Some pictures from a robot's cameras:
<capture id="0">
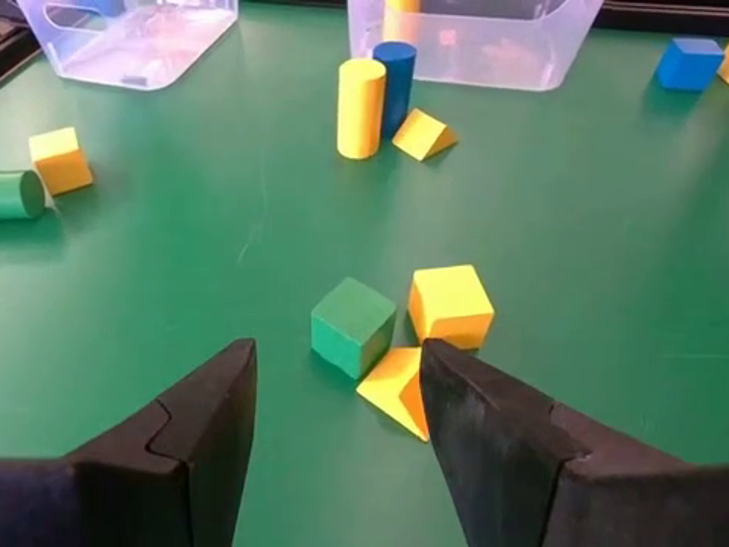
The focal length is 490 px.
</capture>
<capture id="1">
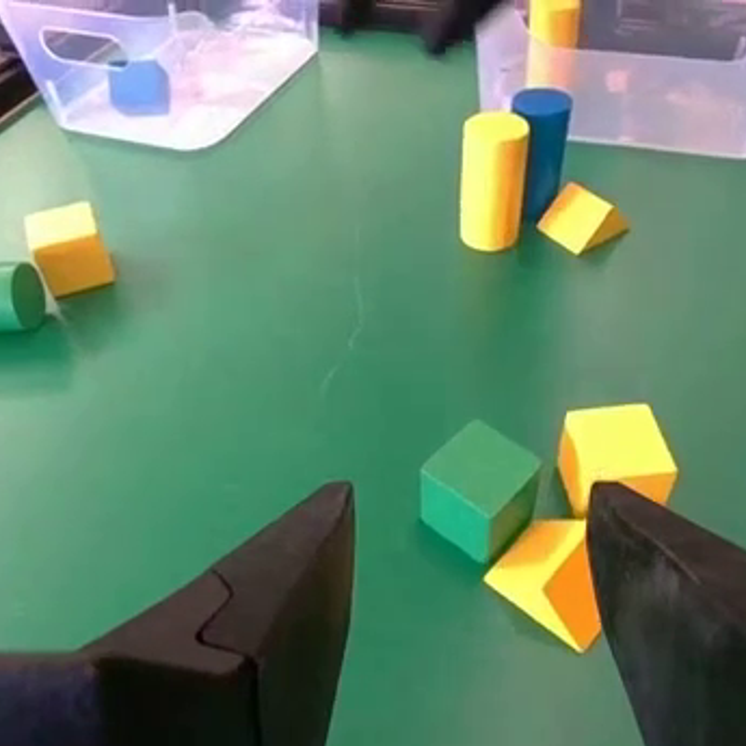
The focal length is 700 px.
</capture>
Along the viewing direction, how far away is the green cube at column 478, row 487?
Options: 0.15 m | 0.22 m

0.22 m

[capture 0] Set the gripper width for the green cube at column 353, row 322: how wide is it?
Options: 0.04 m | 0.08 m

0.04 m

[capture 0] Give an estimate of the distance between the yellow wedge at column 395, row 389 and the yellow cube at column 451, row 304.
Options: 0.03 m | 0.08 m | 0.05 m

0.05 m

